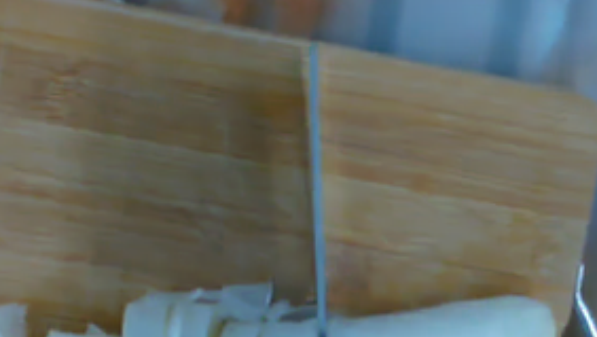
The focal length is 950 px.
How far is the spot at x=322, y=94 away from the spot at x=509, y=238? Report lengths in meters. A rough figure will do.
Best guess: 0.07 m.
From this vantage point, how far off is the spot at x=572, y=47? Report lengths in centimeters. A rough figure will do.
It's roughly 30 cm from the lens.
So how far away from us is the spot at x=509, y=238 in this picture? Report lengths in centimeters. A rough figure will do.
It's 29 cm away.
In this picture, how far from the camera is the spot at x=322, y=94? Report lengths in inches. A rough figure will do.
Approximately 11 in.
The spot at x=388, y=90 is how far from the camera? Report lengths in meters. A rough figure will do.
Looks like 0.29 m.
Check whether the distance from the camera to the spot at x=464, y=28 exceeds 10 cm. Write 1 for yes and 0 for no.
1
